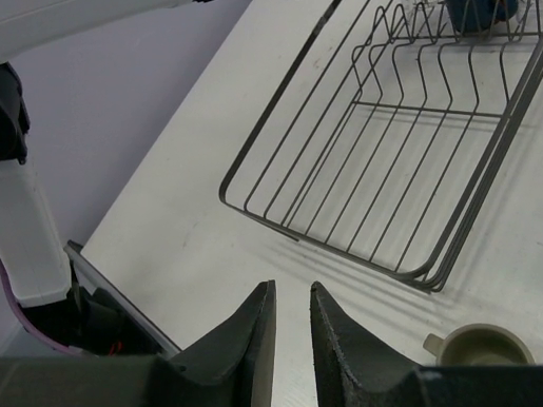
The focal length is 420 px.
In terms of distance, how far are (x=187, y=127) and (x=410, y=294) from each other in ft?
1.803

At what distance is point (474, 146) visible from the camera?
16.76 inches

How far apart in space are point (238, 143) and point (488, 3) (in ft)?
1.268

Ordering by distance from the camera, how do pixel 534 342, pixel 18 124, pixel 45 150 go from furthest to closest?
pixel 45 150
pixel 18 124
pixel 534 342

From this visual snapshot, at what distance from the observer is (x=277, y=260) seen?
50.5 centimetres

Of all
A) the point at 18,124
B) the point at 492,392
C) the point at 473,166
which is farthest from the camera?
the point at 473,166

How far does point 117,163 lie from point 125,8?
55.3cm

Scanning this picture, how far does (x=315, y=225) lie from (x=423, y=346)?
0.206 metres

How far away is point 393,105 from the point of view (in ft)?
1.692

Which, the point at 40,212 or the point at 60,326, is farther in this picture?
the point at 60,326

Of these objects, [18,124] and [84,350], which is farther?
[84,350]

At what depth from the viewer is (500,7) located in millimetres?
438

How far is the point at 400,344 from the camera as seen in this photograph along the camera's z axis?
37.0 cm

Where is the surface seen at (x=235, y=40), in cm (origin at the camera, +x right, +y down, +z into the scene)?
(-7.1, -32.6, 85.1)

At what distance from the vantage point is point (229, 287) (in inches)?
20.83

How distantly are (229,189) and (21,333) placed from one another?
1.678 ft

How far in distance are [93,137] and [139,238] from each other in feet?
0.774

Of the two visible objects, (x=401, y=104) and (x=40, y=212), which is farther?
(x=401, y=104)

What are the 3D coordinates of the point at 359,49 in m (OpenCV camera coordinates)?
(0.129, -0.227, 0.614)

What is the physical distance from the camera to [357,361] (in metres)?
0.073

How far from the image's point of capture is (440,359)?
29.8cm

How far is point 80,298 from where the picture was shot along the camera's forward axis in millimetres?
542

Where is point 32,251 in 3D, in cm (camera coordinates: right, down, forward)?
(-25.4, 5.1, 44.9)
